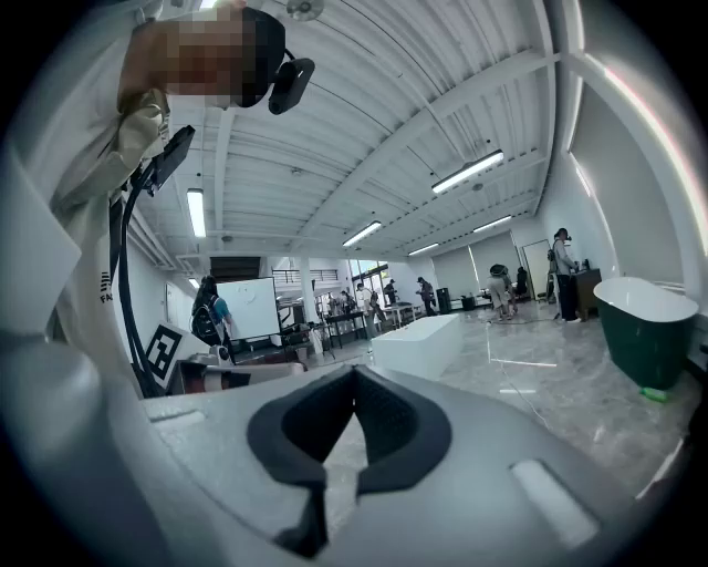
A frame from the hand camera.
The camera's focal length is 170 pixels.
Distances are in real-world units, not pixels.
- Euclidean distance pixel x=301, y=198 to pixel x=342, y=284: 3.0 m
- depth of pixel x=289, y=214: 2.9 m
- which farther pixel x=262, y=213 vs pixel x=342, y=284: pixel x=342, y=284
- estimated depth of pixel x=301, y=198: 2.6 m
